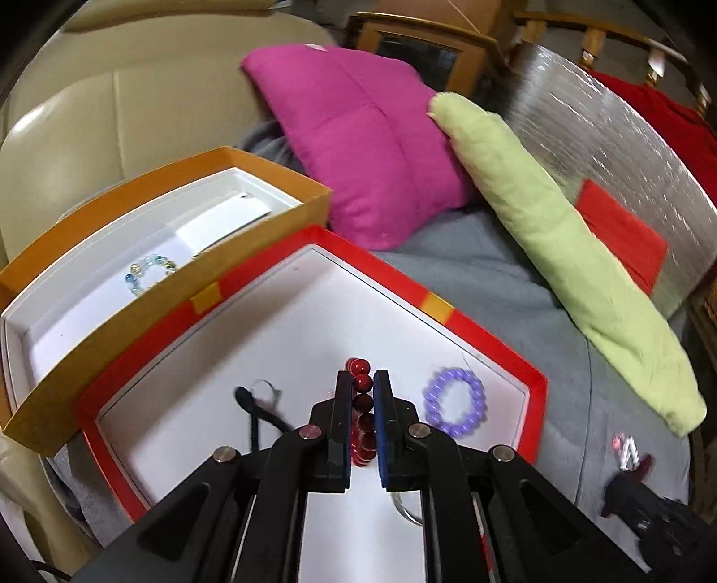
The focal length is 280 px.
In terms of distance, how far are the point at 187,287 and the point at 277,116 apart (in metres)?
0.273

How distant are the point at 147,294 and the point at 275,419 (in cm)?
11.5

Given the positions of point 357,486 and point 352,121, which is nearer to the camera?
point 357,486

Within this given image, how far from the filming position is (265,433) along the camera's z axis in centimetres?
15.3

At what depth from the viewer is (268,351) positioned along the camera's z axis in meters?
0.192

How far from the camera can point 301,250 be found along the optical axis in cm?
26.2

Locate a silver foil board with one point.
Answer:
(596, 134)

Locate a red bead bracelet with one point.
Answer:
[363, 406]

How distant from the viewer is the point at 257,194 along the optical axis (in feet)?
0.953

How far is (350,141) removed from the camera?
27.9cm

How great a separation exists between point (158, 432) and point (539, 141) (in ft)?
3.626

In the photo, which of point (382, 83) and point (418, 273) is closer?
point (418, 273)

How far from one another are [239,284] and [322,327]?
78 millimetres

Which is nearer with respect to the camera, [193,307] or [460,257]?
[193,307]

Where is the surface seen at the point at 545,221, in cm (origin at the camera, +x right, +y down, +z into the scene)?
(25.8, -11.9, 30.3)

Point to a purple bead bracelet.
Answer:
(455, 401)

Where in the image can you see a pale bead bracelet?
(149, 268)

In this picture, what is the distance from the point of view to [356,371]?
130 millimetres

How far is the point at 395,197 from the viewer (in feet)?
0.990

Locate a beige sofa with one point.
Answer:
(112, 112)

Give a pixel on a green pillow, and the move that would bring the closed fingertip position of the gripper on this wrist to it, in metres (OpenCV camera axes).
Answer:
[564,250], offset (0.289, -0.115, 0.169)

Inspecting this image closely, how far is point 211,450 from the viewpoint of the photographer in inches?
5.42

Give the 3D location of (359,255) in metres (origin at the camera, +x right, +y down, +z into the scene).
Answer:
(0.001, -0.048, 0.249)
